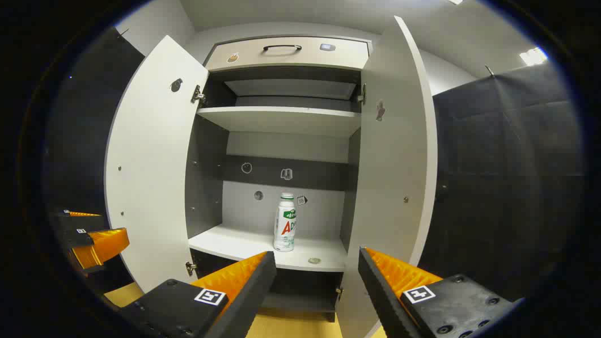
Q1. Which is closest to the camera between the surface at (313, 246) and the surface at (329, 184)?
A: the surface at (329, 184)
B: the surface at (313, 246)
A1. B

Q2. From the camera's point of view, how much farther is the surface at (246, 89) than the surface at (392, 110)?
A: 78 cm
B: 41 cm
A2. B

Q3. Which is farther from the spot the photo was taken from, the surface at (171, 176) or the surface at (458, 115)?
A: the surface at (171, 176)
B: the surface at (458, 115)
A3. B

